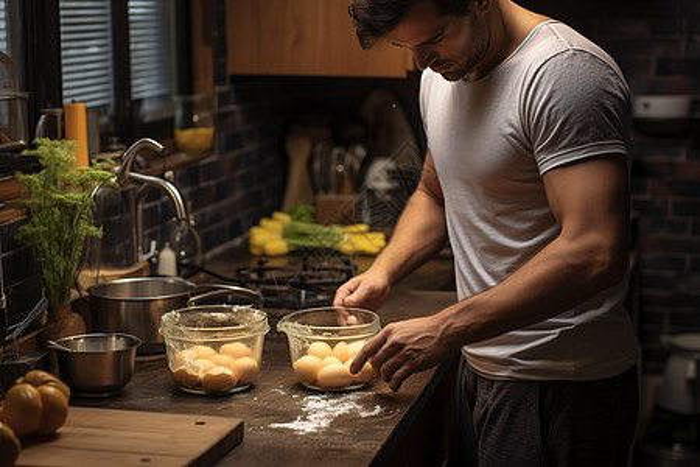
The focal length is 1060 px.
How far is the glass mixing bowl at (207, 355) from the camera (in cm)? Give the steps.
Edges: (159, 328), (270, 328)
Physical size ≈ 20.9 cm
Apparent size = 270 - 159 = 111 px
Distance from the camera = focal length · physical size / apparent size = 1060 · 20.9 / 111 = 199.6 cm
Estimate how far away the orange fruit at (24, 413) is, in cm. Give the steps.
Edges: (21, 383), (21, 436)
Physical size ≈ 8.1 cm
Apparent size = 436 - 383 = 53 px
Distance from the camera = focal length · physical size / apparent size = 1060 · 8.1 / 53 = 162.0 cm
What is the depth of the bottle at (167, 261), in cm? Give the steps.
Edges: (167, 241), (167, 276)
Physical size ≈ 9.5 cm
Apparent size = 276 - 241 = 35 px
Distance from the camera = focal length · physical size / apparent size = 1060 · 9.5 / 35 = 287.7 cm
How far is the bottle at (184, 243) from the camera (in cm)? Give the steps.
Edges: (186, 202), (198, 272)
Physical size ≈ 20.2 cm
Apparent size = √((198 - 186)² + (272 - 202)²) = 71 px
Distance from the camera = focal length · physical size / apparent size = 1060 · 20.2 / 71 = 301.6 cm
